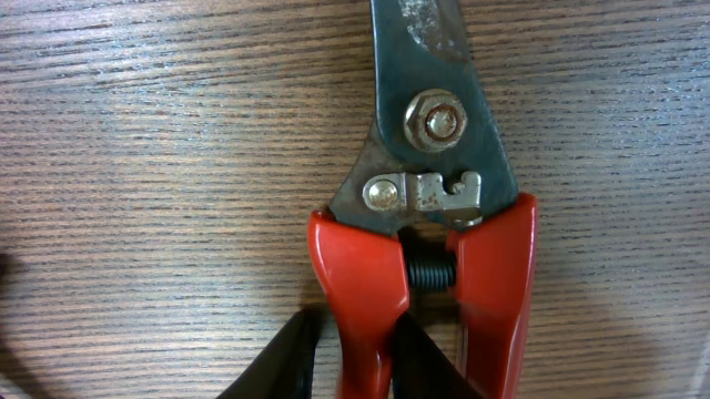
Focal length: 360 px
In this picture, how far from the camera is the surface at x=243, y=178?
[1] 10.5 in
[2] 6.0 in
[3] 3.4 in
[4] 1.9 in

3

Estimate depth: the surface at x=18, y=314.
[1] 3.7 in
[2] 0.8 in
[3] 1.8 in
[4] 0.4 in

1

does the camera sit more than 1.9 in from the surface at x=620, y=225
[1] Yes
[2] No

1

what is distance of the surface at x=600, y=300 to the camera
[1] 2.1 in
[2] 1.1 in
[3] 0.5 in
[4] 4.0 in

4

